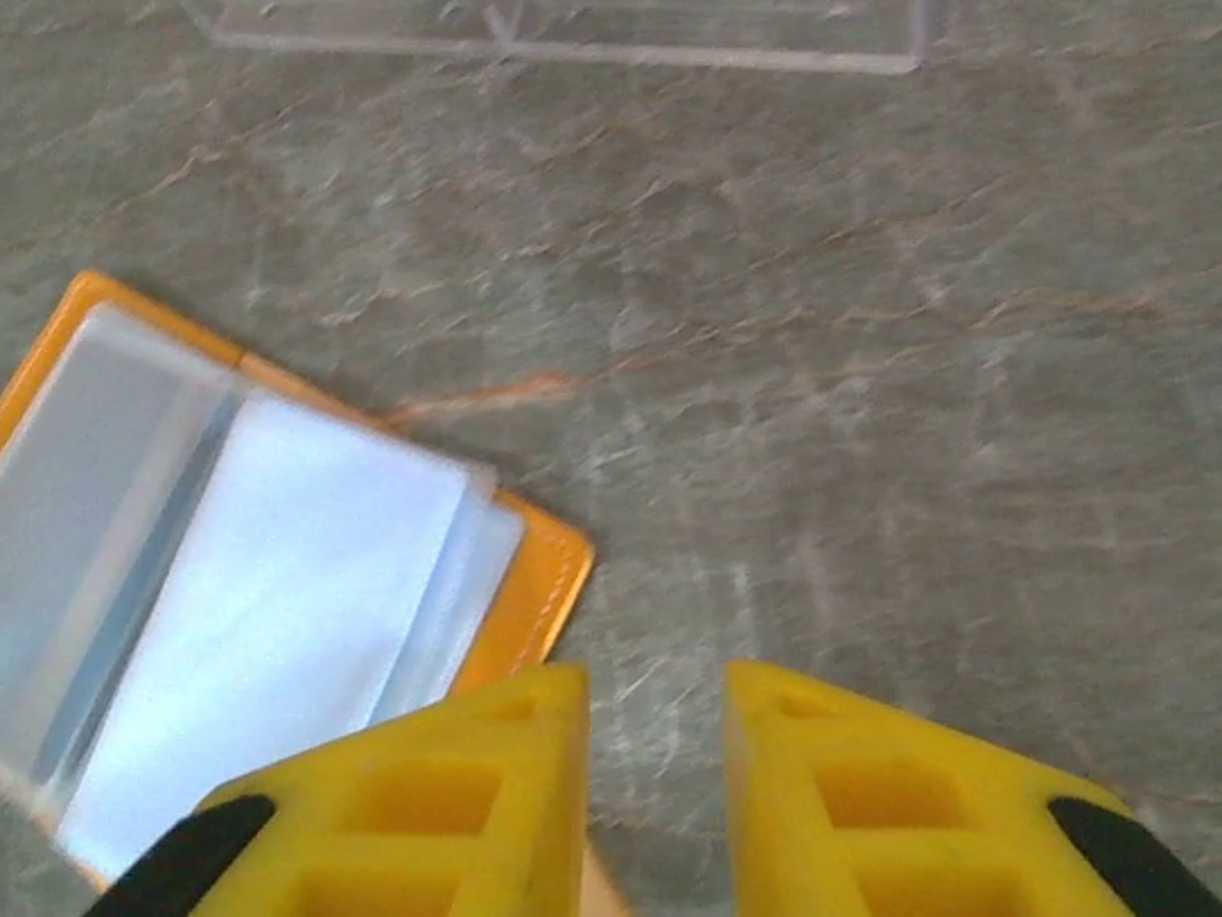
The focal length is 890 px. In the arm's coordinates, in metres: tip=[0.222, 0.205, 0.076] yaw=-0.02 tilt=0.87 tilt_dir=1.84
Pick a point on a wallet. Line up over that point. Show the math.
Wallet: at (217, 561)
Where the gripper would land: (777, 708)
Offset right in the picture ≈ -0.114 m
Offset up in the picture ≈ 0.030 m
Picture right, in the arm's axes = (cos(yaw), sin(yaw)) = (cos(-0.02), sin(-0.02)) = (1.000, -0.020)
Picture up, in the arm's axes = (-sin(yaw), cos(yaw)) = (0.020, 1.000)
Move = offset right · picture right + offset up · picture up = -0.114 · (1.000, -0.020) + 0.030 · (0.020, 1.000) = (-0.113, 0.032) m
Goal = tip + move = (0.222, 0.205) + (-0.113, 0.032) = (0.109, 0.237) m
Distance to move = √((-0.113)² + 0.032²) = 0.117 m
Lined up already (within 0.02 m)? 0.117 ≥ 0.02, so no
